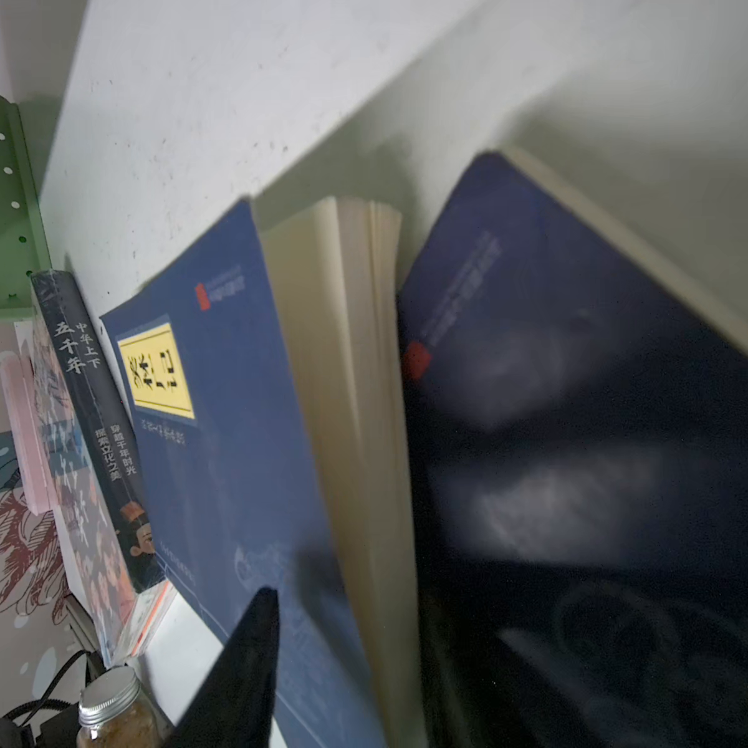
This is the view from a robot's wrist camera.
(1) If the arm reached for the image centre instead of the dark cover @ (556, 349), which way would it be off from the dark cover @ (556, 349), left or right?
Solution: Left
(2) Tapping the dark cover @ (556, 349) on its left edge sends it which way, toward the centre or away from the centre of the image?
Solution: Away from the centre
